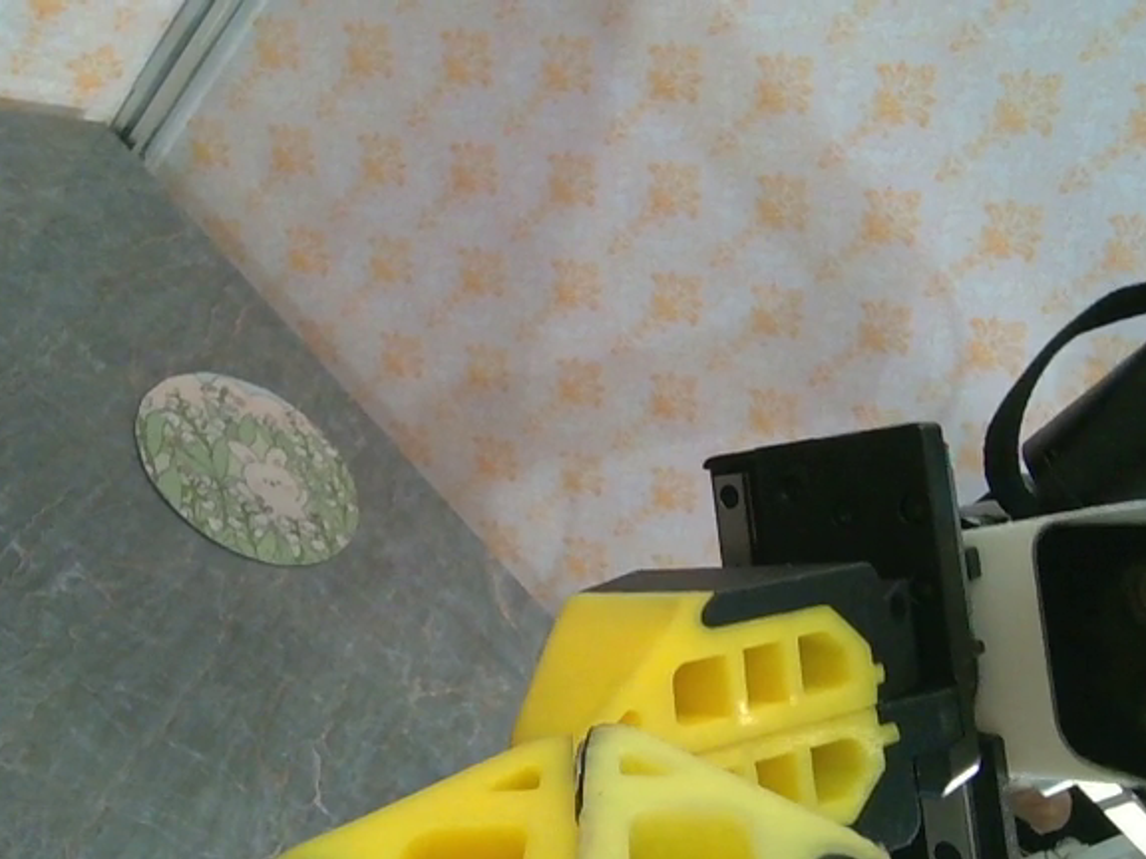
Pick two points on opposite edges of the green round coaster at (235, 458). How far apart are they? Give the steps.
Real span ~ 17.5 cm
Edge pixels: (155, 388), (337, 549)
Apparent span = sqrt((337 - 155)**2 + (549 - 388)**2) = 243 px
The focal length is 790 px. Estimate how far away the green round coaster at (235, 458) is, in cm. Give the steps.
Depth = focal length * real span / apparent span = 790 * 17.5 / 243 = 56.9 cm
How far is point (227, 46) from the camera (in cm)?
73.9
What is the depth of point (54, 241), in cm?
58.4
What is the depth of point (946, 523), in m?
0.152
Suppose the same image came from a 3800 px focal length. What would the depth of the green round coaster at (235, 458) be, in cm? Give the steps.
Depth = focal length * real span / apparent span = 3800 * 17.5 / 243 = 273.7 cm
